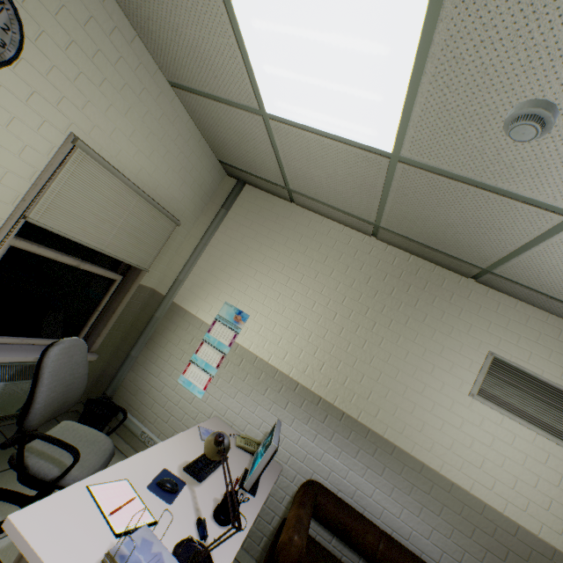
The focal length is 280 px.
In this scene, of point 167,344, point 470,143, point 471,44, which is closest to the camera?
point 471,44

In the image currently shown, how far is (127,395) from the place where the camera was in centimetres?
315

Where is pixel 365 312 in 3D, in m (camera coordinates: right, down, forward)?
(0.85, 0.32, 2.84)

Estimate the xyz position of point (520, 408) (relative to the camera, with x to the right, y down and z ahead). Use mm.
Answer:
(2017, 1073, 2377)

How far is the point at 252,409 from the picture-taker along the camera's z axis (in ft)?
9.29

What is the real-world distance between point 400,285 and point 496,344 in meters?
0.95

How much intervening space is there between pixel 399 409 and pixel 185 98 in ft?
11.0

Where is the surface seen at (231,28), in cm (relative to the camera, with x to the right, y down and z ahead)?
(-27, -139, 155)

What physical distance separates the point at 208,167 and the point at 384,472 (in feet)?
11.7

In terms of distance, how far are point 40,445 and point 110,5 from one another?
288cm

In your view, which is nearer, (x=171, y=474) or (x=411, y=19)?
(x=411, y=19)

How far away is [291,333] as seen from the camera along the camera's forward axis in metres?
2.94

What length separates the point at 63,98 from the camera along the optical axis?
6.04ft

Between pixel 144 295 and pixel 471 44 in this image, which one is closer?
pixel 471 44

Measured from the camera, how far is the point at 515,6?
904 mm

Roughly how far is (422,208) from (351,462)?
2265 mm

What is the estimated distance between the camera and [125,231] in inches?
104

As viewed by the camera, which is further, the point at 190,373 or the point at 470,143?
the point at 190,373

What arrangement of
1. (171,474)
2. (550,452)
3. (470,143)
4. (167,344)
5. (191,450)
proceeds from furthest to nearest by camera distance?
(167,344) → (550,452) → (191,450) → (171,474) → (470,143)

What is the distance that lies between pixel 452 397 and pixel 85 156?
356 cm

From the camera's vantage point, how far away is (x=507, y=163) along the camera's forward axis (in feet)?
4.64

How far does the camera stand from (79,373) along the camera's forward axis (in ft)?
6.78

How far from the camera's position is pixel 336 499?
2436mm
